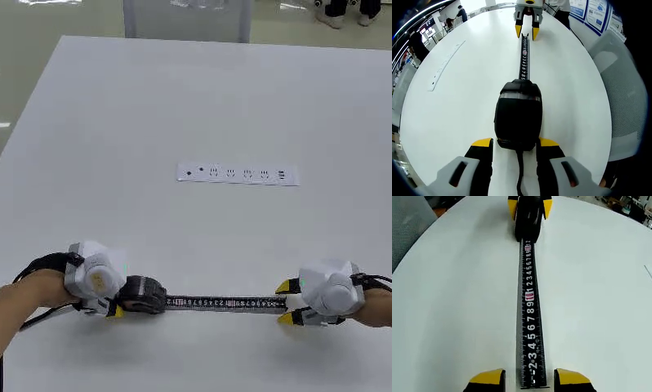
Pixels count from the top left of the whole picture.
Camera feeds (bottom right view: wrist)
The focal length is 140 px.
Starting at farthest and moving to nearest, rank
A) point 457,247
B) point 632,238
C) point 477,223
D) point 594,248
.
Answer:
point 632,238 > point 477,223 > point 594,248 > point 457,247

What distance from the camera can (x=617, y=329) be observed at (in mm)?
156

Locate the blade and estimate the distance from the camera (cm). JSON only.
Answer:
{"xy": [530, 319], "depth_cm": 15.2}

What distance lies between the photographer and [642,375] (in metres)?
0.11

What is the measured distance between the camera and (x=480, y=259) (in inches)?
8.70

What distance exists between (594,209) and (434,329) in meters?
0.65

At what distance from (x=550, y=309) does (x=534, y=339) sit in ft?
0.16

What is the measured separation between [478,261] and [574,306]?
15.8cm

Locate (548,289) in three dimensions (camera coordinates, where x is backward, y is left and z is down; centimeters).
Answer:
(-18.9, -3.5, -0.6)

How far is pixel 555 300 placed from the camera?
7.06 inches

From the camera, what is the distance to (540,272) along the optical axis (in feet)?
0.69

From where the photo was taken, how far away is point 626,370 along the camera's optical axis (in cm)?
12.2

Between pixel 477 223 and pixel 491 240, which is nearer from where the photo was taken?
pixel 491 240

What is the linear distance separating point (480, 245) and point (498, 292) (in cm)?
11.6

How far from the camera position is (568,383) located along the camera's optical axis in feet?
0.25

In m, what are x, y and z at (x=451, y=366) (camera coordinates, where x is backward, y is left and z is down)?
(-0.124, 0.076, 0.074)

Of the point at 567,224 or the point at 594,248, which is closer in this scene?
the point at 594,248

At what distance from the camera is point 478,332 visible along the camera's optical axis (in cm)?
14.9
